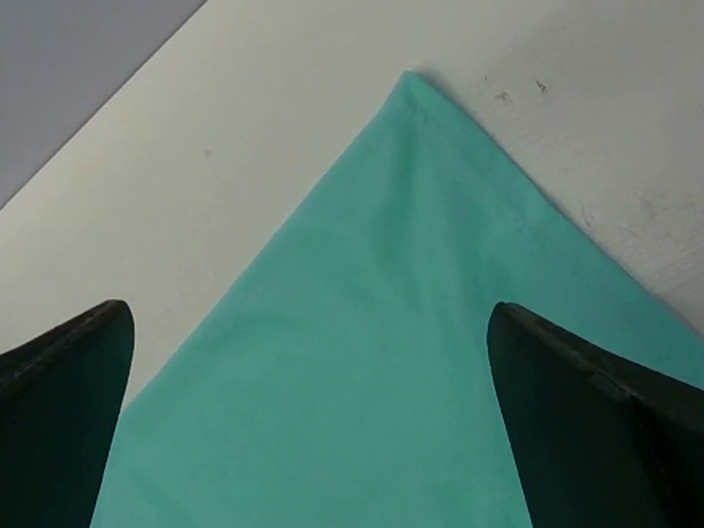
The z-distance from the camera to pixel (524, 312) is 133 mm.
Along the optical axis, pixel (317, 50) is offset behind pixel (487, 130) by 54 mm.
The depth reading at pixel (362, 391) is 294 mm.
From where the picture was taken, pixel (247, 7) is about 351 mm away.
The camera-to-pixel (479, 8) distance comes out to 271 mm.
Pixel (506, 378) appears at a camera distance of 138 mm.
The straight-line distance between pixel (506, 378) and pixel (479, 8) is 191 mm.
